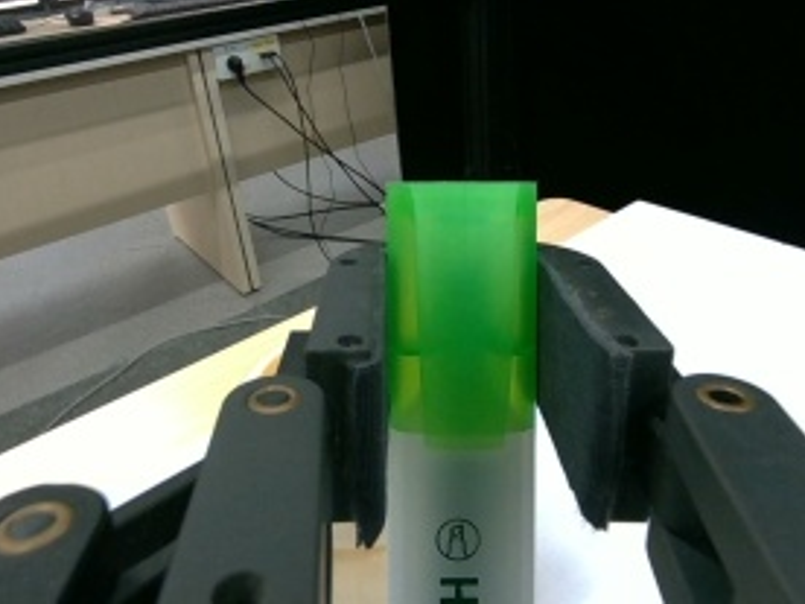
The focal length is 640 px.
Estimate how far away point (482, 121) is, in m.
1.405
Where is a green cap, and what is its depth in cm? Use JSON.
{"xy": [462, 226], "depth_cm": 9.1}
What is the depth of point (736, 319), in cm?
41.5
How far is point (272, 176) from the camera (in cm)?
226.6
